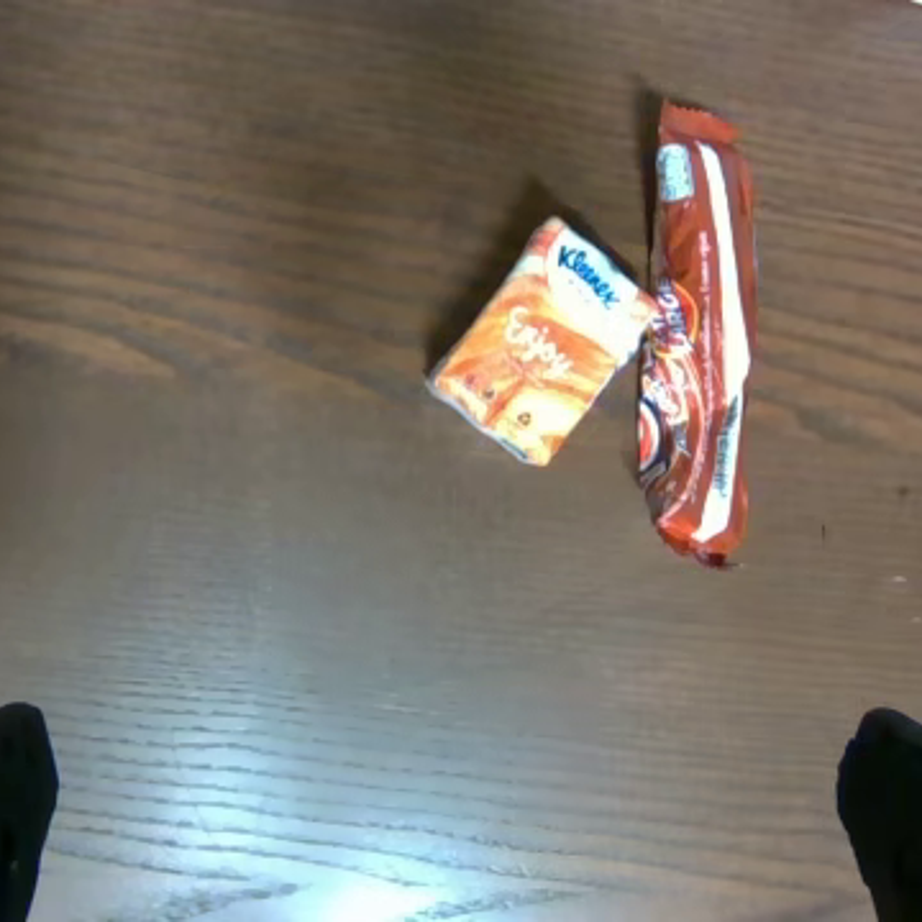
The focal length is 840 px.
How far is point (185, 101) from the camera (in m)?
0.305
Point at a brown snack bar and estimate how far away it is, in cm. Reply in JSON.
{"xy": [700, 336], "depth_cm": 30.4}
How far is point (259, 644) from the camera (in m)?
0.304
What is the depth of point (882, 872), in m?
0.087
